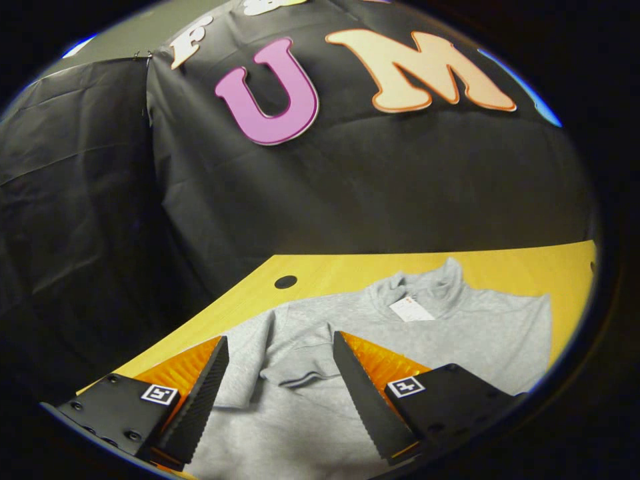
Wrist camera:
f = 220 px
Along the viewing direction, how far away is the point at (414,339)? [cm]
Estimated at 23.4 cm.
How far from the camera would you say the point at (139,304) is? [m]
Roughly 0.554 m from the viewpoint.
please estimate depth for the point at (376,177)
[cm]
41.5 cm or so.
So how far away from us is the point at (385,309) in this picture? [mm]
It's about 306 mm away.
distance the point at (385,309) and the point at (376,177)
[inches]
They're about 11.3 in apart.
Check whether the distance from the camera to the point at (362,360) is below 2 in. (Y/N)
N
